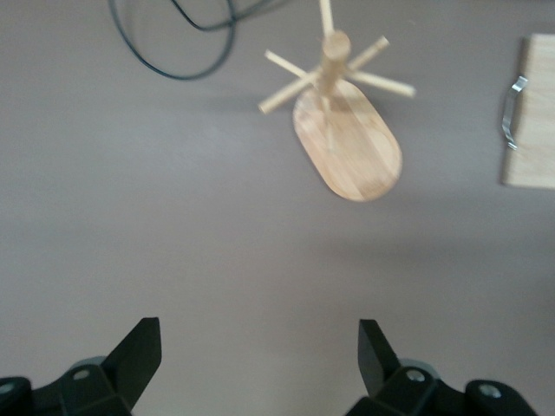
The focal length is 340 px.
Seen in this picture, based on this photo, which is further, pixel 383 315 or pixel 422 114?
pixel 383 315

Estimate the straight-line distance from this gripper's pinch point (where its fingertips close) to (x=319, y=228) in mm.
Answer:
451

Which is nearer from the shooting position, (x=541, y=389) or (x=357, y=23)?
(x=357, y=23)

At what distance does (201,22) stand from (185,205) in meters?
0.321

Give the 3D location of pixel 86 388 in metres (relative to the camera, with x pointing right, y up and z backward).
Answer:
(-0.057, -0.052, -0.097)

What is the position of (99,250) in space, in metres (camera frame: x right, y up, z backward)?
(-0.346, -0.075, -0.640)

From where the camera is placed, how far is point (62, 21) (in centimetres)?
58.8

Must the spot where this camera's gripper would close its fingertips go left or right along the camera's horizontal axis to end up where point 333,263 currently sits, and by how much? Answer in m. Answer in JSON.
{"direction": "right", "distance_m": 0.107}

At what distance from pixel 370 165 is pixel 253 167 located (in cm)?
20.4

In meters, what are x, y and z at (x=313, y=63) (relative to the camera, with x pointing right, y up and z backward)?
(0.057, 0.253, -0.571)

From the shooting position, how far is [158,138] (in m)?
0.604

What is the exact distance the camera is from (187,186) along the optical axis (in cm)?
61.3

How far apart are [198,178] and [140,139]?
0.419ft

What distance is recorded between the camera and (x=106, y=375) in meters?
0.106

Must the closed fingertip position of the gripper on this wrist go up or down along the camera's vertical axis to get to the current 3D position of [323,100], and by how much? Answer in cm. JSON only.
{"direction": "up", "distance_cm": 21.6}

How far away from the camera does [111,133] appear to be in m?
0.609

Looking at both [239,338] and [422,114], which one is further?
[239,338]

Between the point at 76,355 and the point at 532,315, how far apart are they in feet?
2.876

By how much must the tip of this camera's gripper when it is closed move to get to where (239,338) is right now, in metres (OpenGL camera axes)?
(-0.067, -0.182, -0.480)

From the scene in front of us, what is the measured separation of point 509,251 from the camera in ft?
1.935

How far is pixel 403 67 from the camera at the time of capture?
1.843 feet

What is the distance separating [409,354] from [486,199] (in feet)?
1.036

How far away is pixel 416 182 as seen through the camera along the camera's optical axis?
0.585 meters

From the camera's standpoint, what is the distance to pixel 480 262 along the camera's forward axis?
595 millimetres

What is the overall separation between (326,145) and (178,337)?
1.514 feet
